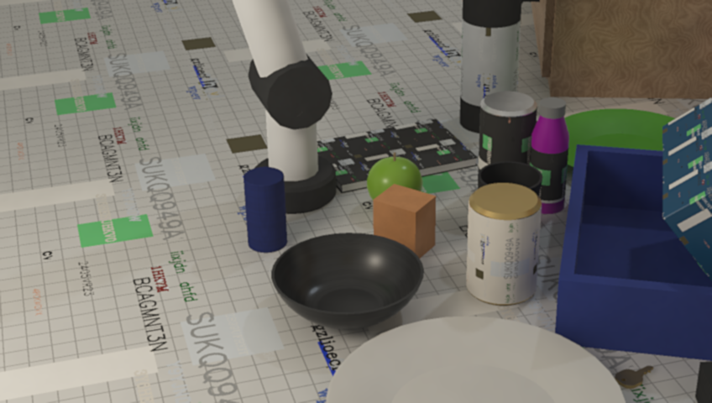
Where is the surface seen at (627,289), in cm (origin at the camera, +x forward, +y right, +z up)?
(117.9, 25.9, -8.4)

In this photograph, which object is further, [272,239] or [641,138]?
[641,138]

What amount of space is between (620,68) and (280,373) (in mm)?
772

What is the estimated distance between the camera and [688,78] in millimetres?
1720

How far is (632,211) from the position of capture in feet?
4.76

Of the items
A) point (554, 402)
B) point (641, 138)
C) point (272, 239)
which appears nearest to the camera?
point (554, 402)

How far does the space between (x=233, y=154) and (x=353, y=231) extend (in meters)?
0.26

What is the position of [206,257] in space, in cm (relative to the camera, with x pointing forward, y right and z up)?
(138.3, -16.7, -6.2)

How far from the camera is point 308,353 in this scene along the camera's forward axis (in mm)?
1220

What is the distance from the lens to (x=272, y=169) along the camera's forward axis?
1.38m

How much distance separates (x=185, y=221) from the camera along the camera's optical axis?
57.30 inches

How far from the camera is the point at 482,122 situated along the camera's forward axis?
4.737ft

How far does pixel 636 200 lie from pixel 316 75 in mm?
403

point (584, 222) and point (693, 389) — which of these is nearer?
point (693, 389)

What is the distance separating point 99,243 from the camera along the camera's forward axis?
141.5cm

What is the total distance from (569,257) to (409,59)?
0.72 metres

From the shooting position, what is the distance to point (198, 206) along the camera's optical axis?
4.879 ft
